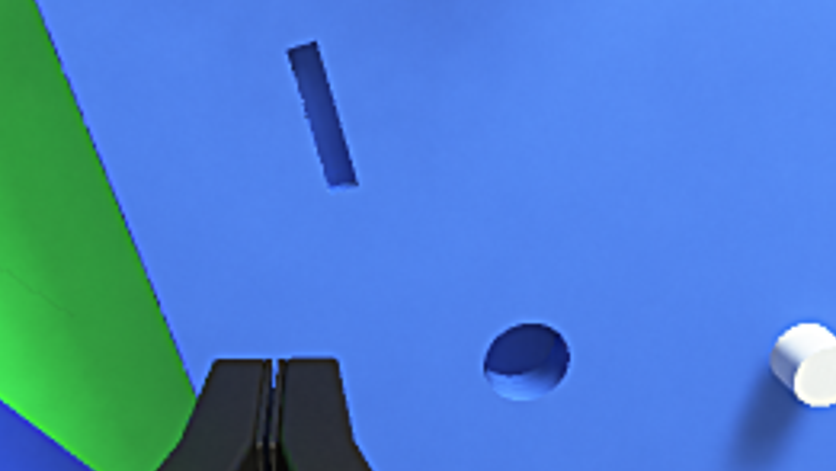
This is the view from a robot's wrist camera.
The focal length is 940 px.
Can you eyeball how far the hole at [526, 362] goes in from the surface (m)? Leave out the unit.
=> 0.01
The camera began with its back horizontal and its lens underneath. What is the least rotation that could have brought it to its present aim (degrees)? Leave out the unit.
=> 22
